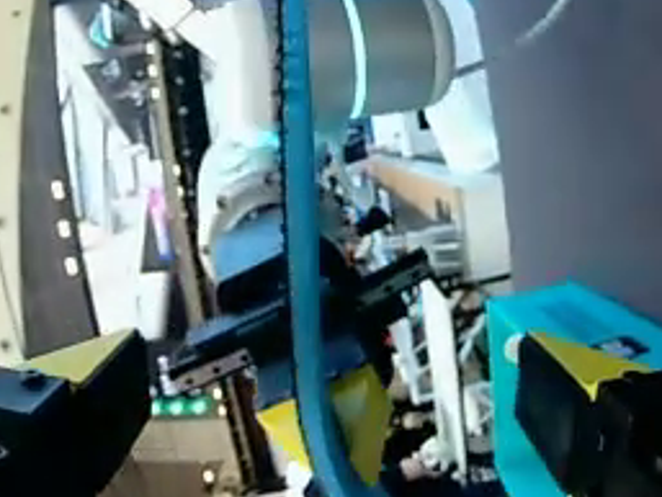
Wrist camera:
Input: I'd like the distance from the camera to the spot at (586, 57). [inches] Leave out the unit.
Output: 22.9
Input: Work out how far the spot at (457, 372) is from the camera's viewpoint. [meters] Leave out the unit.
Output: 2.170
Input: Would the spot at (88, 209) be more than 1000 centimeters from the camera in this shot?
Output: no
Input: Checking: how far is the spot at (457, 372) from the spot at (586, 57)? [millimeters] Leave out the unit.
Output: 1764
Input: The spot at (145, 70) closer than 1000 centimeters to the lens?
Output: yes
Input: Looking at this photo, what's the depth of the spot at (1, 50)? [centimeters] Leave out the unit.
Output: 480.6
